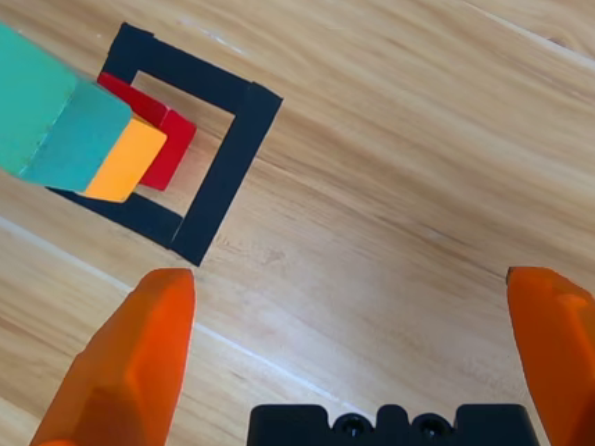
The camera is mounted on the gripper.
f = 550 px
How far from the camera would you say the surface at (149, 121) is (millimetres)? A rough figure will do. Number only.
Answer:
267
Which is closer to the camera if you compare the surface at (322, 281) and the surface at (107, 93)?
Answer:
surface at (107, 93)
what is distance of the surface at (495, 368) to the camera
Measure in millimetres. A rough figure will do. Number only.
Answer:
272
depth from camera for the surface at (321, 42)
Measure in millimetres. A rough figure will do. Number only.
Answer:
298
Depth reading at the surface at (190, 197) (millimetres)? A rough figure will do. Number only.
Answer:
304
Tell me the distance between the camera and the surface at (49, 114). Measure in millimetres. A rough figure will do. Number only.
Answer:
188
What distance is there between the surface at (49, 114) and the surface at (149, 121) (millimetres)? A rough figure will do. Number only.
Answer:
81
